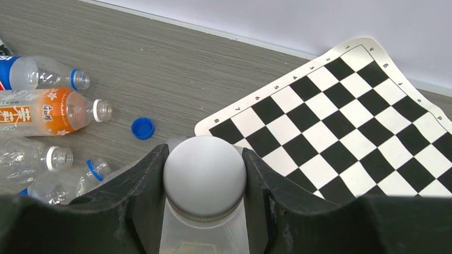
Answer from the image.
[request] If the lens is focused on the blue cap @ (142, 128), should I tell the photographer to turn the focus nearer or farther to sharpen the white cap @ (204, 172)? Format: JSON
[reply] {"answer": "nearer"}
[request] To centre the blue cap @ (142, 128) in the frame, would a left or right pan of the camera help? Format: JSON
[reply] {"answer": "left"}
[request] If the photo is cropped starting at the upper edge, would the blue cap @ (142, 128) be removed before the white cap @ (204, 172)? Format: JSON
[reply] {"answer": "yes"}
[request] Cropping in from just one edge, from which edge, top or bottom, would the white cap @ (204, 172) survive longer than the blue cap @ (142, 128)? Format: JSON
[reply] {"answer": "top"}
